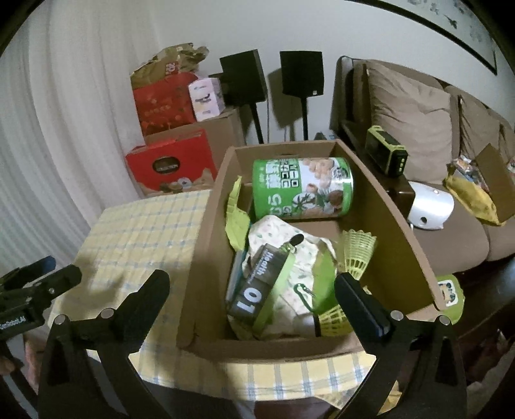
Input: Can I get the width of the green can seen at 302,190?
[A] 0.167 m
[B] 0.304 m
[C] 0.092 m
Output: C
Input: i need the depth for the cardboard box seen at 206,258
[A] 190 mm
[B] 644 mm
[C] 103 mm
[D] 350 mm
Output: A
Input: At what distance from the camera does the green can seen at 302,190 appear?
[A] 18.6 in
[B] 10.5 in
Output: B
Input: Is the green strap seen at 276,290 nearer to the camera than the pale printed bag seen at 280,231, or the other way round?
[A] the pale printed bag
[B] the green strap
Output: B
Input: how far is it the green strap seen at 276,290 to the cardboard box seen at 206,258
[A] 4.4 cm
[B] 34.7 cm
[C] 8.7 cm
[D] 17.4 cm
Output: C
